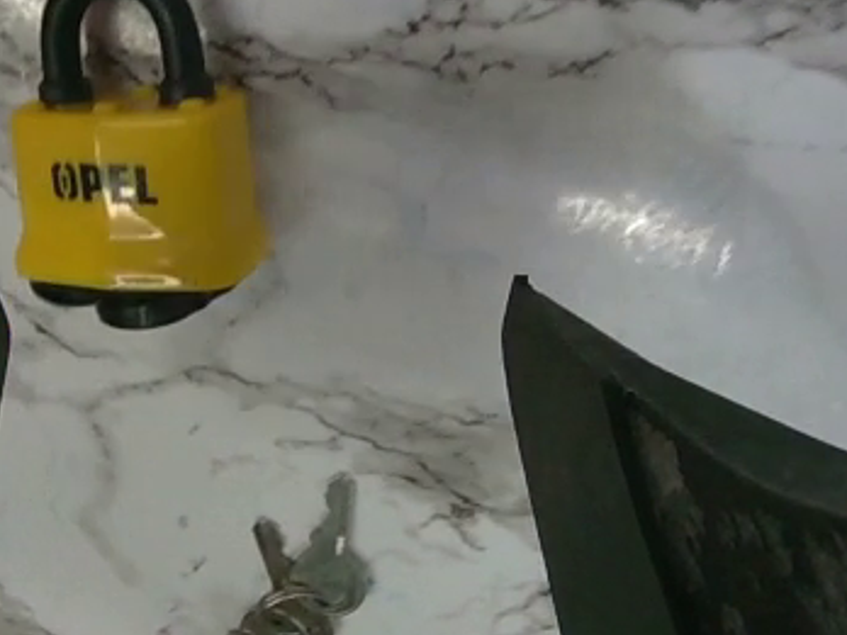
Q: Suppose the padlock near [135, 188] is to be moved into the keys near [290, 614]'s column of the photo. Is the needed shift toward the right?
A: Yes
Q: With pixel x growing to the right, is the x of the padlock near [135, 188] minus the x of the keys near [290, 614] positive or negative?
A: Negative
